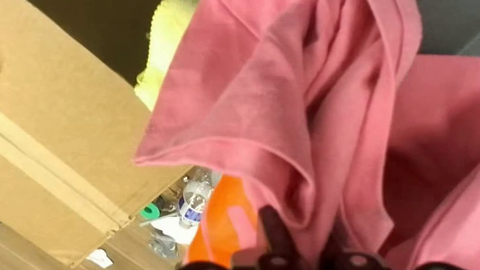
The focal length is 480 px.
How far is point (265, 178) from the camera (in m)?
0.15
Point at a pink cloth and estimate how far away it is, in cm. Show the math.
Pixel: (375, 136)
Edges: (295, 241), (419, 18)
Apparent span = √((419 − 295)² + (241 − 18)²) = 255 px
Actual span ≈ 8.2 cm
Depth = focal length × actual span / apparent span = 480 × 8.2 / 255 = 15.4 cm
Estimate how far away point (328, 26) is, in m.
0.16
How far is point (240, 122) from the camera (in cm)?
15.3
